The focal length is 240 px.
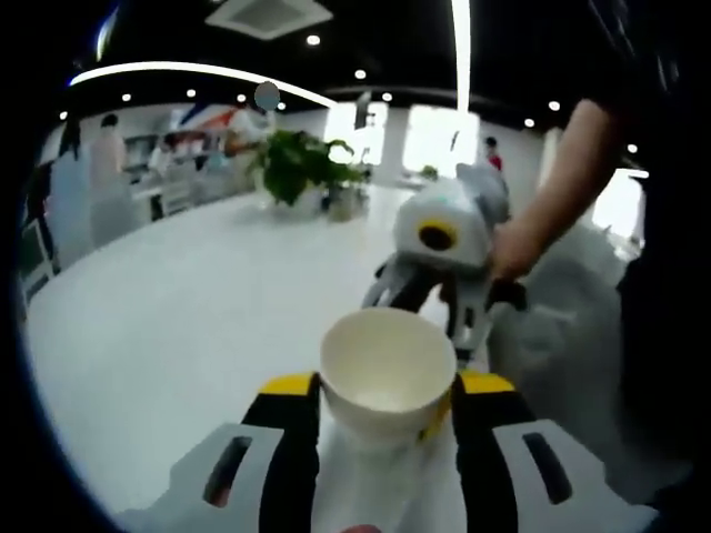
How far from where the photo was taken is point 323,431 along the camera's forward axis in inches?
6.71

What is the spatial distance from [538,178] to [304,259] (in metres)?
5.68

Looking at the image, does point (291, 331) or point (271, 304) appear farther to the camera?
point (271, 304)

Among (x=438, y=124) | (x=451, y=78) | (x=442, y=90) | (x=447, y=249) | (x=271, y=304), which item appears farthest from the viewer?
(x=438, y=124)

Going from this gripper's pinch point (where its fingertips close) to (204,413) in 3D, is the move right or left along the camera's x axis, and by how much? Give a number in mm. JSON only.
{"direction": "left", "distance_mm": 165}

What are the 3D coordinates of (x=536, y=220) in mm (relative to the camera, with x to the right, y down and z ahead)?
(165, -56, 207)

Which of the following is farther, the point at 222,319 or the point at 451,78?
the point at 451,78

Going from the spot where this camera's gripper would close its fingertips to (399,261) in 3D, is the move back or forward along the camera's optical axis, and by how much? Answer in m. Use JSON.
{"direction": "forward", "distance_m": 0.076}

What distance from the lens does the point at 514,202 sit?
4.57m

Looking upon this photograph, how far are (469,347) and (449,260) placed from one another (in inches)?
2.61

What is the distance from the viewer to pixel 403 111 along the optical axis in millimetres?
4529

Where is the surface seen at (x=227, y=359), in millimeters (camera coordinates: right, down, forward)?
(-175, 99, 218)

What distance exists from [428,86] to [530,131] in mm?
2499

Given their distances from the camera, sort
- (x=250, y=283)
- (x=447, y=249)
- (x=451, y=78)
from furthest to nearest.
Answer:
(x=451, y=78) → (x=250, y=283) → (x=447, y=249)

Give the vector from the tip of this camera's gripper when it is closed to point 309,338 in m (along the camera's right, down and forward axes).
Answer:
(-0.084, 0.030, 0.152)

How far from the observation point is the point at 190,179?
6.308ft

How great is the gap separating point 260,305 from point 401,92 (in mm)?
5486

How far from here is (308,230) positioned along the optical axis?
64.9cm

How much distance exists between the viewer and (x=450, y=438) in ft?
0.57

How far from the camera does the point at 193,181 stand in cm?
196.3

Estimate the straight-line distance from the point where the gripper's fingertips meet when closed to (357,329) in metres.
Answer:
0.02

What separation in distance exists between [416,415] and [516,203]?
566.7 cm

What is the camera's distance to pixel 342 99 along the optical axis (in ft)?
15.35

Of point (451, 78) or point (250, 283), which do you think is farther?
point (451, 78)

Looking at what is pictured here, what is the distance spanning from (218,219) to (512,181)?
5.48 metres

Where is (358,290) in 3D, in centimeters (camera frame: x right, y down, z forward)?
(-3.6, 2.8, 39.1)

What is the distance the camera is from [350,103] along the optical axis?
4745 millimetres
